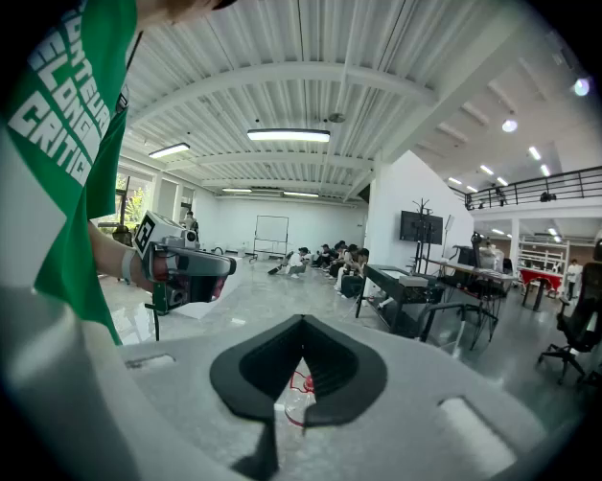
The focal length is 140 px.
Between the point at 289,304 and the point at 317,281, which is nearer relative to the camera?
the point at 289,304

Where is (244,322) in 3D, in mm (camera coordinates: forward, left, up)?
(1638, 721, -1046)

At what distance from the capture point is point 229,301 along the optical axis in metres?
2.091

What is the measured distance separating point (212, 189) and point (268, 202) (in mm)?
2238

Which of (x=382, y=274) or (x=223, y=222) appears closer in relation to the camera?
(x=382, y=274)

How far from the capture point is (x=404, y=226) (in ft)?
9.373

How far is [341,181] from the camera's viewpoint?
13.249 feet

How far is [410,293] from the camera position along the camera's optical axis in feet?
3.232

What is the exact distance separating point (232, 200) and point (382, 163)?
468.4 centimetres

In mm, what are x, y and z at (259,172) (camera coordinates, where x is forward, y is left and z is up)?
(3883, 1205, 1952)

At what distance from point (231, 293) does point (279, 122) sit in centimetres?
292.8

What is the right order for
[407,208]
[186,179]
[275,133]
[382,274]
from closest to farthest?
[382,274], [275,133], [407,208], [186,179]

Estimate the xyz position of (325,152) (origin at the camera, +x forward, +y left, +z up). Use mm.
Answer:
(2638, -486, 1771)

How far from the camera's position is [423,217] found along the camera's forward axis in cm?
268.0

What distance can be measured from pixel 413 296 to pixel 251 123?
2.979m

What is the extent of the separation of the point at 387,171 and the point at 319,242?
3.174 metres

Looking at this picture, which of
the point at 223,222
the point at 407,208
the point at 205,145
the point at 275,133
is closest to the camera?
the point at 275,133

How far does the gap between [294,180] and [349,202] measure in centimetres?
201.4

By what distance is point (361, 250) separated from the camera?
8.821ft

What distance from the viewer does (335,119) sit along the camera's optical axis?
129.7 centimetres

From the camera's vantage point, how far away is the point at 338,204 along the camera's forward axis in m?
4.772

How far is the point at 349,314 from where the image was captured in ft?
6.769

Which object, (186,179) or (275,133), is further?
(186,179)
